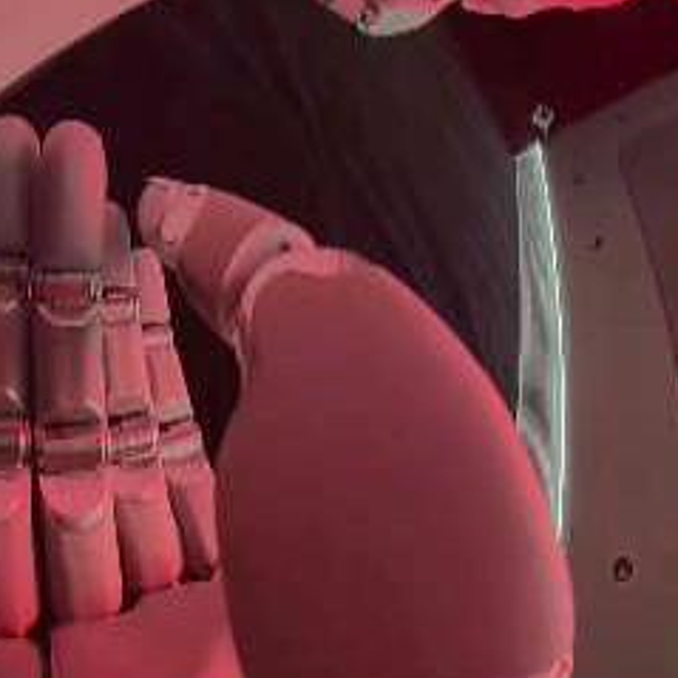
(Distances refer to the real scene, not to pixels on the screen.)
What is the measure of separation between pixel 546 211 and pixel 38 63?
3.020 meters

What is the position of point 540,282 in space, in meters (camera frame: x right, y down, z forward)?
(1.328, -0.295, 2.384)

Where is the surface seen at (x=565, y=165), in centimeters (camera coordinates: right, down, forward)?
(175.6, -102.4, 261.4)

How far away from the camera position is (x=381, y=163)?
1.165 m

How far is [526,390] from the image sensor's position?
83.51 inches

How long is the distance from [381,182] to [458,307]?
1.885 ft

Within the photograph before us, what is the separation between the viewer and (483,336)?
1.727 meters

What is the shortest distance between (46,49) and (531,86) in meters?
3.403

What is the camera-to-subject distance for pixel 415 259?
1260 mm

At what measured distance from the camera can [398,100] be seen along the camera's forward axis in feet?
4.436

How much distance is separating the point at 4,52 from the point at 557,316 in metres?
2.553

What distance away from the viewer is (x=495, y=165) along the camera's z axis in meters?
2.370

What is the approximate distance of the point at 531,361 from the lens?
85.89 inches

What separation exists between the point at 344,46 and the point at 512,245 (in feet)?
5.582

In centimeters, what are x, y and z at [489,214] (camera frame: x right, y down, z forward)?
(84.8, -54.5, 205.6)

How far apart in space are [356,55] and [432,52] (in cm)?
89.9

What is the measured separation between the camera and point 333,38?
106.5cm

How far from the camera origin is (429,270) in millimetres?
1336
